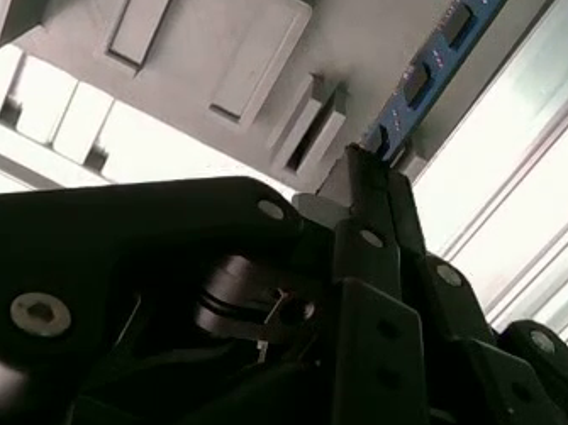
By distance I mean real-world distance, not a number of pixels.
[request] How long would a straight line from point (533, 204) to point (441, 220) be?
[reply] Best guess: 4.1 centimetres.
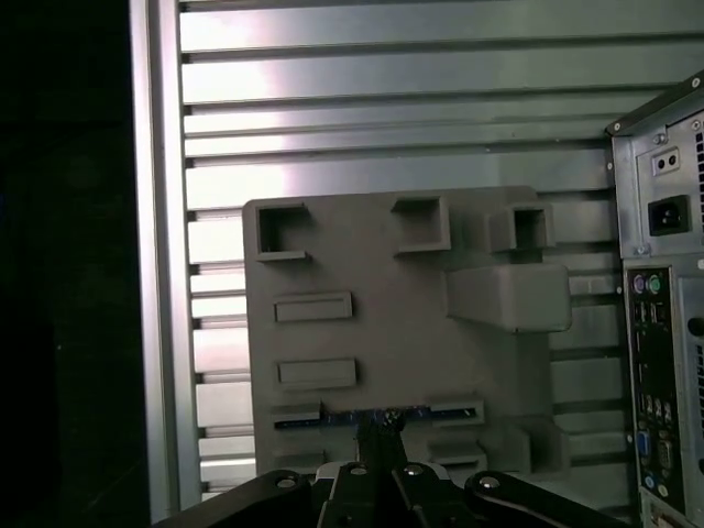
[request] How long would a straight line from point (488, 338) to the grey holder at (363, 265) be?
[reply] Best guess: 10.5 centimetres.
